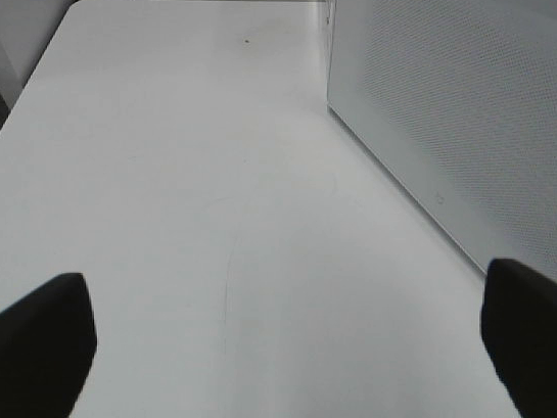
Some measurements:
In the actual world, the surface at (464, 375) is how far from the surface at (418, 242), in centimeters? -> 12 centimeters
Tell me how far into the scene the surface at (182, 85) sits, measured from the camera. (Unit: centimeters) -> 59 centimeters
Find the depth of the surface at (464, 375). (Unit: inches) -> 14 inches
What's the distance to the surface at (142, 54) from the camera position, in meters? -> 0.63 meters
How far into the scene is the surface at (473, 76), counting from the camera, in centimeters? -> 34 centimeters
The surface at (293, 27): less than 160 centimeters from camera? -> Yep
